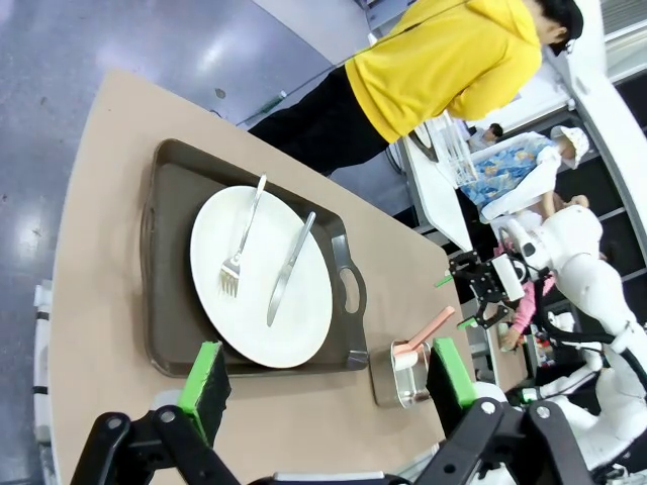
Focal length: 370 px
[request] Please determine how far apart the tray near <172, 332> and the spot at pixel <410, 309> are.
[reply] around 62.3 cm
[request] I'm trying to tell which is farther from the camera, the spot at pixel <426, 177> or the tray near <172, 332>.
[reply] the spot at pixel <426, 177>
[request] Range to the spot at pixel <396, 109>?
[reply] around 101.5 cm
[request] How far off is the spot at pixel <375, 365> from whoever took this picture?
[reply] around 62.9 cm
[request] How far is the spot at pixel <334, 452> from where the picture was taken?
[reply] around 48.7 cm
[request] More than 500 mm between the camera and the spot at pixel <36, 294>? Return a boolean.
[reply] true
